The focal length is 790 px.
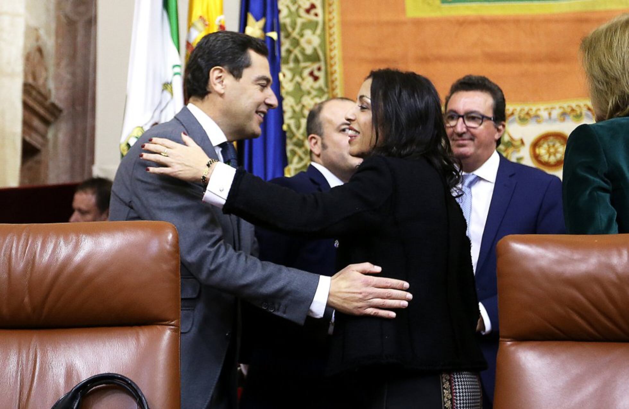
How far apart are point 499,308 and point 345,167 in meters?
1.52

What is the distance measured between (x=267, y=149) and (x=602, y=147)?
2.23 m

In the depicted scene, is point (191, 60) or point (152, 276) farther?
point (191, 60)

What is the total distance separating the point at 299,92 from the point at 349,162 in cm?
105

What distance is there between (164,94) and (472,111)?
1.51 m

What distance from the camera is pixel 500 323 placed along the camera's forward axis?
65.4 inches

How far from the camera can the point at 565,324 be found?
163cm

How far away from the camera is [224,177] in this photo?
195cm

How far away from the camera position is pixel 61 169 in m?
4.32

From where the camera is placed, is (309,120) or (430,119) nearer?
(430,119)

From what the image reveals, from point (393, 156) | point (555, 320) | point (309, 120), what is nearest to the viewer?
point (555, 320)

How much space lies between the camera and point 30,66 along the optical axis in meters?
4.08

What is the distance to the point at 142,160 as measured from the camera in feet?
7.28

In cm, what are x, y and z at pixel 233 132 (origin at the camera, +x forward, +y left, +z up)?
(251, 26, 23)

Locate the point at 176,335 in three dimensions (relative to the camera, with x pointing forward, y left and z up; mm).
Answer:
(1699, 298, -281)

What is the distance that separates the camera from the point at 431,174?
1972 millimetres

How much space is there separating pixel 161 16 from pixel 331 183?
1413mm

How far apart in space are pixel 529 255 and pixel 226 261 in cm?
85

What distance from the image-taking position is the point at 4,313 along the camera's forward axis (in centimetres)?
168

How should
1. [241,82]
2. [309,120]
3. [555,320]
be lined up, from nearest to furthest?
[555,320] < [241,82] < [309,120]

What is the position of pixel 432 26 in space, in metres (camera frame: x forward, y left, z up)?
(4.09, -0.61, 0.92)

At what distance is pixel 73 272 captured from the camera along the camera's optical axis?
169 cm

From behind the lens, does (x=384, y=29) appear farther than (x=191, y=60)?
Yes
